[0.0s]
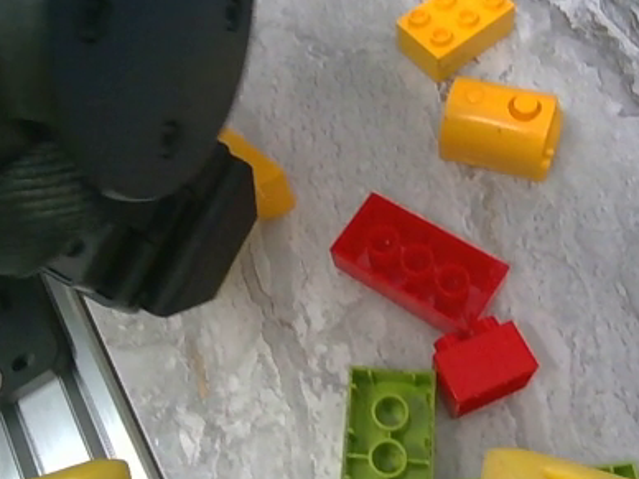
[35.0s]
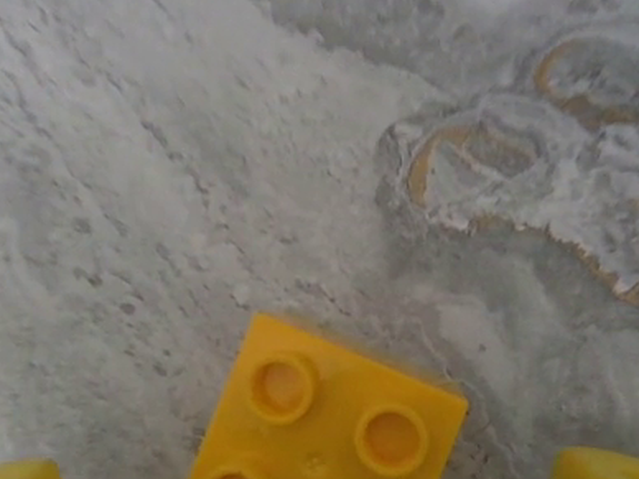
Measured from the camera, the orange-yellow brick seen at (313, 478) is 3.4 inches away.
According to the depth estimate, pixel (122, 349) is 4.4 inches from the camera.
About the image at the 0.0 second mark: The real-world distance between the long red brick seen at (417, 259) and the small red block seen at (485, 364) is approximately 2.0 inches.
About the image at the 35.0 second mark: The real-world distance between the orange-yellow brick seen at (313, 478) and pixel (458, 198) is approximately 2.0 inches.
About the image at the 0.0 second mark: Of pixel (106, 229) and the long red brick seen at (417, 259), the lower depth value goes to pixel (106, 229).
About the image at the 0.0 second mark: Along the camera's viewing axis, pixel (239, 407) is 10.3 inches out.
